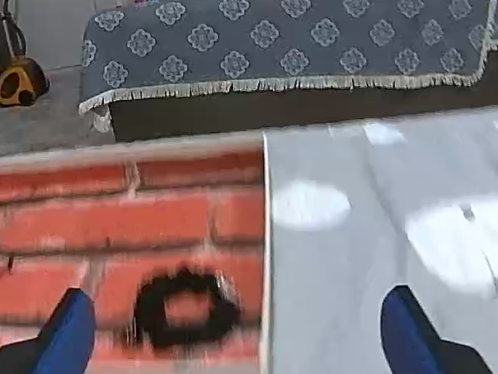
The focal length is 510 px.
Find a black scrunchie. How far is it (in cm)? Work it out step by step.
Location: (152, 326)
Edge pixels: (133, 315), (231, 300)
Apparent size = sqrt((231 - 133)^2 + (315 - 300)^2) = 99 px
Real size: about 6.0 cm
Depth = focal length * real size / apparent size = 510 * 6.0 / 99 = 30.9 cm
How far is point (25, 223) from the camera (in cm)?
41.2
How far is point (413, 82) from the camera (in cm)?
152.6
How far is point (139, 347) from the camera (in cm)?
27.8
